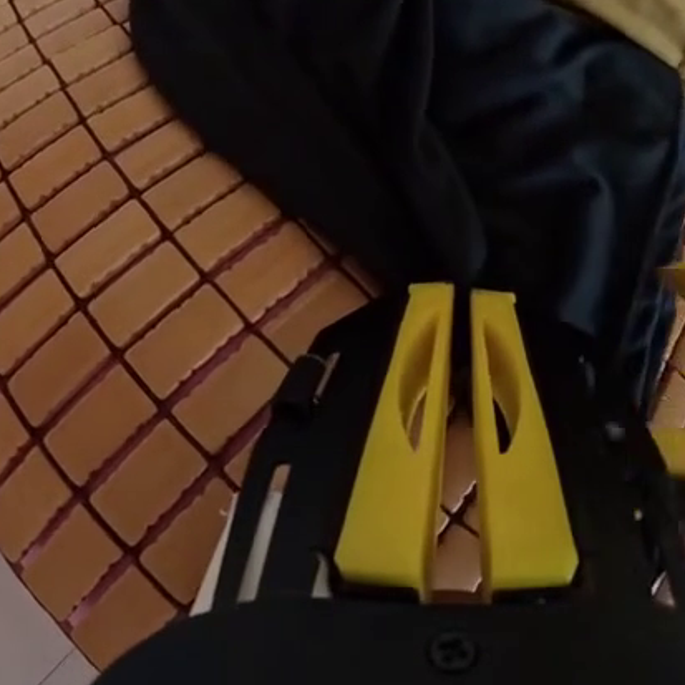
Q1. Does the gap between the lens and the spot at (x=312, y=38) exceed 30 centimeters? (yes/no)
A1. No.

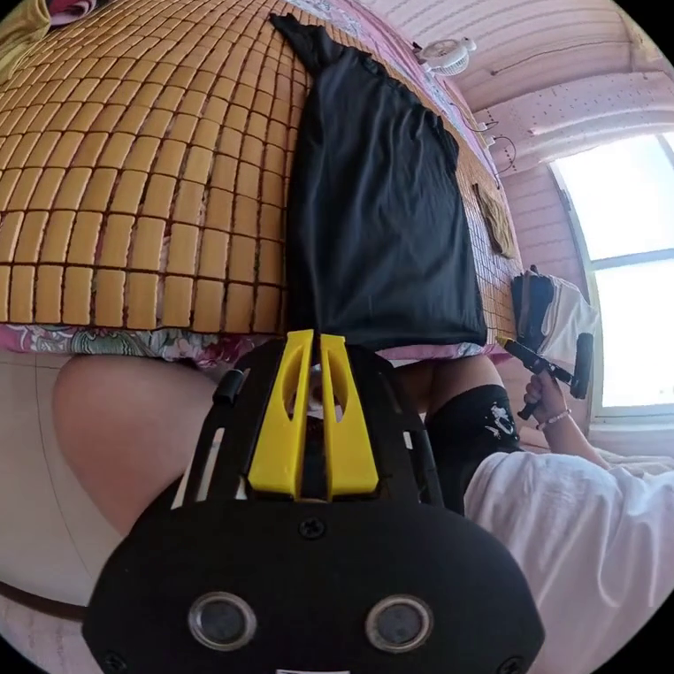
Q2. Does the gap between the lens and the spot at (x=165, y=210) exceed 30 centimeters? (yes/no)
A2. No.

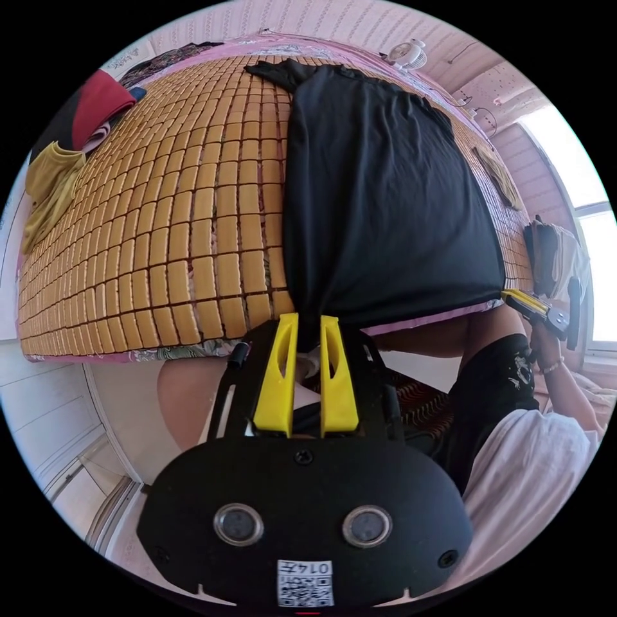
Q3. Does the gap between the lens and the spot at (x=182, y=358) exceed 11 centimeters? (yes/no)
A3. Yes.

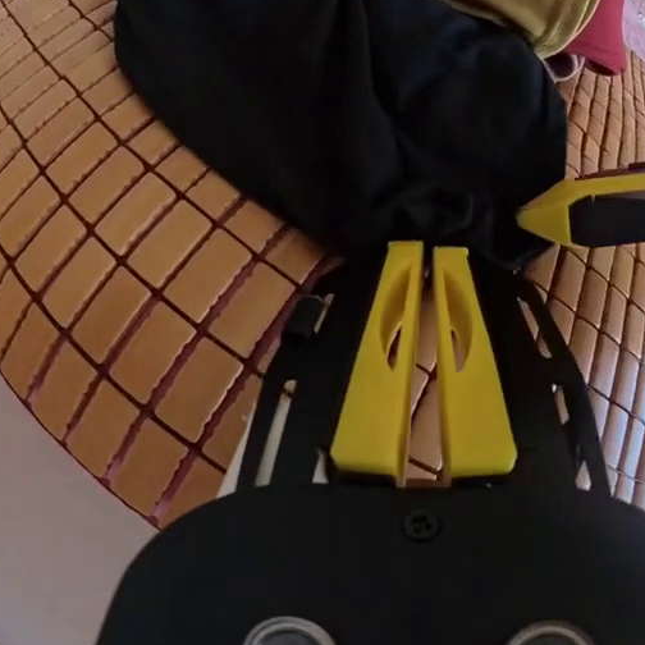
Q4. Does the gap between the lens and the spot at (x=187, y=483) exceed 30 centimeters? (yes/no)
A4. No.

